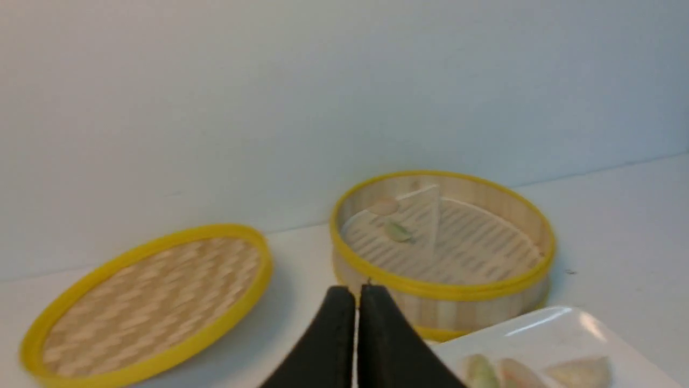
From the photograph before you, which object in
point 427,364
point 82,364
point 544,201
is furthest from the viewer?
point 544,201

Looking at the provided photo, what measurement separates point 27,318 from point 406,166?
1.640 ft

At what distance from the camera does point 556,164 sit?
2.566ft

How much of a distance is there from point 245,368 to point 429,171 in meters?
0.360

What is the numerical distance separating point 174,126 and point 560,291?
49.1 centimetres

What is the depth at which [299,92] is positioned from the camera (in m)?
0.592

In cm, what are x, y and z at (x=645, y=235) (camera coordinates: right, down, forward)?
(41.5, 4.9, 67.8)

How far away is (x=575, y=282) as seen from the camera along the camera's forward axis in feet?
1.926

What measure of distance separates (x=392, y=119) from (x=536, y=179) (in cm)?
28.9

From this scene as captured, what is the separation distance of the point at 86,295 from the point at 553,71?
672mm

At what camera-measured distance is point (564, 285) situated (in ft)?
1.912

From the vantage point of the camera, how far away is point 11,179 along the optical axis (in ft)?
1.775

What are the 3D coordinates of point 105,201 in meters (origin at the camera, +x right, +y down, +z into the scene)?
(-0.290, 0.001, 0.586)

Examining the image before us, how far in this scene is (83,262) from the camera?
619mm

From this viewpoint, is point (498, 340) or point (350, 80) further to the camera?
point (350, 80)

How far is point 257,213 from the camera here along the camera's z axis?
0.659 m

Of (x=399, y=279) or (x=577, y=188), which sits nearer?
(x=399, y=279)

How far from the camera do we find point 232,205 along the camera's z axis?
2.104 ft

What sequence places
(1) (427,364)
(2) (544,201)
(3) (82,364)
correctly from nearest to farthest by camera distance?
(1) (427,364) → (3) (82,364) → (2) (544,201)

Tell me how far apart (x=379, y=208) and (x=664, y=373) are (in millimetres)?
356

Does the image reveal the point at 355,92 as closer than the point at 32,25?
No

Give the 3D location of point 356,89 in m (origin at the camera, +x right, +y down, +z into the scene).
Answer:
(0.012, -0.139, 0.613)

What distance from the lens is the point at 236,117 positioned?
1.915 feet
